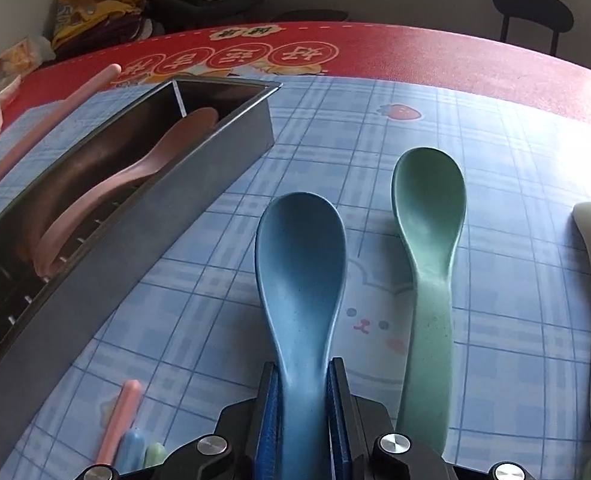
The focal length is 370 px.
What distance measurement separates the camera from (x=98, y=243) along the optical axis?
134mm

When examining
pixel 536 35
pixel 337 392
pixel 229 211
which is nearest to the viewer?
pixel 337 392

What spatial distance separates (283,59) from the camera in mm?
347

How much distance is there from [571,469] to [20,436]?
23.0 cm

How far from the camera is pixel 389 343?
0.134 meters

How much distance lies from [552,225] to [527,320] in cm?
6.9

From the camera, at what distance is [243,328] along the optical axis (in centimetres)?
14.5

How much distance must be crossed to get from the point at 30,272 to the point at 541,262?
282mm

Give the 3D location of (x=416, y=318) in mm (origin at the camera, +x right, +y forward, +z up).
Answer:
(41, 119, -26)

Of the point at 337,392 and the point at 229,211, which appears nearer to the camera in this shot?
the point at 337,392

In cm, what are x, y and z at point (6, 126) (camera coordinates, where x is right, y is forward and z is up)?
(-41.2, 39.5, 18.0)

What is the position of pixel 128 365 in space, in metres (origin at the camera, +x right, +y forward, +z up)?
(-0.071, 0.138, -0.051)

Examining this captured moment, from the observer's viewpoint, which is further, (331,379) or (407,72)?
(407,72)

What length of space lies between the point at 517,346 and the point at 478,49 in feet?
1.226

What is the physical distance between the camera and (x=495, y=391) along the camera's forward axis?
0.115 m

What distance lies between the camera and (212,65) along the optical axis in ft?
1.187

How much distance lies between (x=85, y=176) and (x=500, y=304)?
0.782 ft

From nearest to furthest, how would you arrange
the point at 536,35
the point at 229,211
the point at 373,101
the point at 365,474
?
the point at 365,474 < the point at 229,211 < the point at 373,101 < the point at 536,35

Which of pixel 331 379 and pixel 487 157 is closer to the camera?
pixel 331 379

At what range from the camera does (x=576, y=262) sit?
0.149 m

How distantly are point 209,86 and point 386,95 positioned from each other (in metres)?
0.134

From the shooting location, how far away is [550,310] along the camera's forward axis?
134 mm

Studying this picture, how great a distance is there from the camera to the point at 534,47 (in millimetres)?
848
